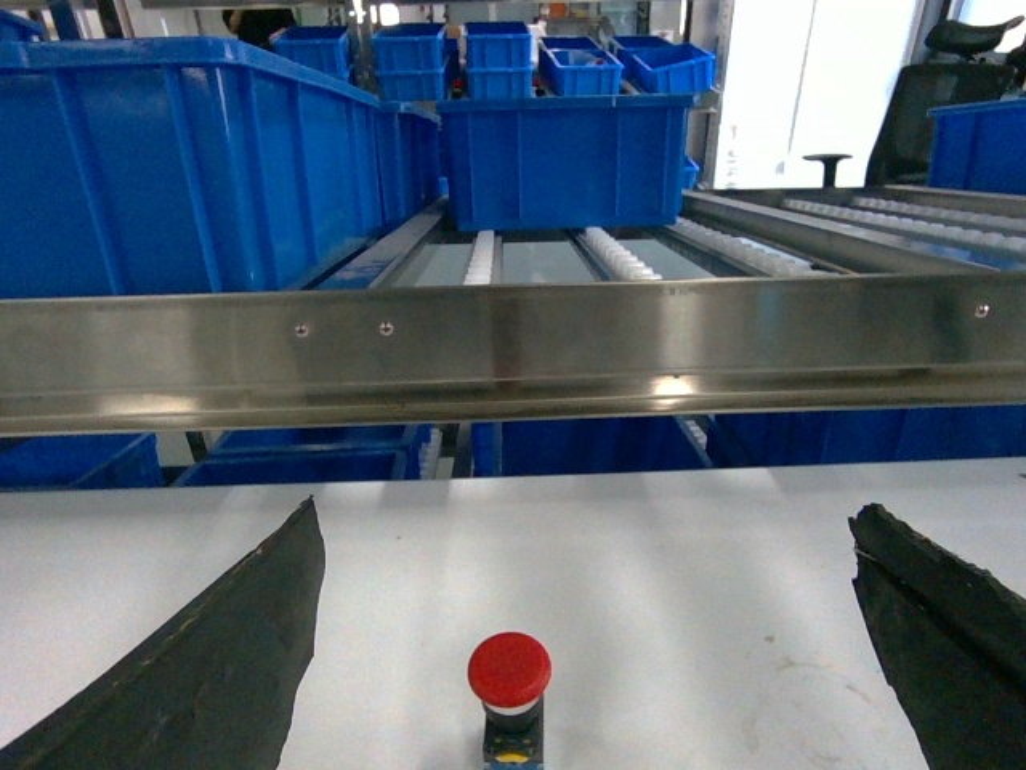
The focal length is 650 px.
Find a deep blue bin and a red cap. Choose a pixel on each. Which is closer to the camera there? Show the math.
Deep blue bin: pixel (172, 164), depth ≈ 39.9 cm
Red cap: pixel (510, 666), depth ≈ 29.3 cm
Comparison: 29.3 < 39.9
Closer to the camera: red cap
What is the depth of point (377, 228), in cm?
80.7
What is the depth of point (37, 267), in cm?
42.1
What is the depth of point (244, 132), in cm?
41.9
